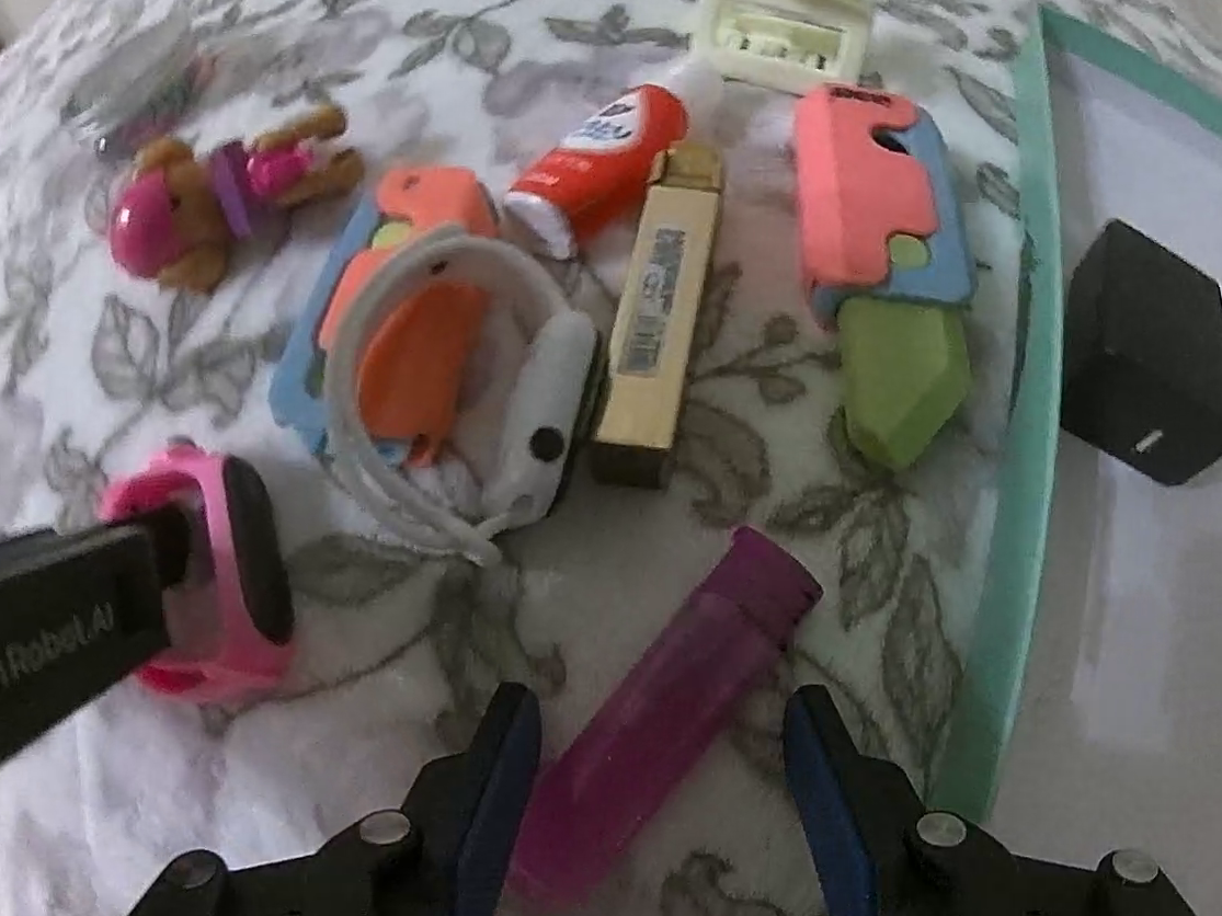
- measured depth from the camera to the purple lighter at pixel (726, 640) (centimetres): 11.8
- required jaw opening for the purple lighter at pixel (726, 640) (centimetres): 1.9
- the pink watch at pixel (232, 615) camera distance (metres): 0.111
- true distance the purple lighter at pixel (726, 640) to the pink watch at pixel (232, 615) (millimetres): 95
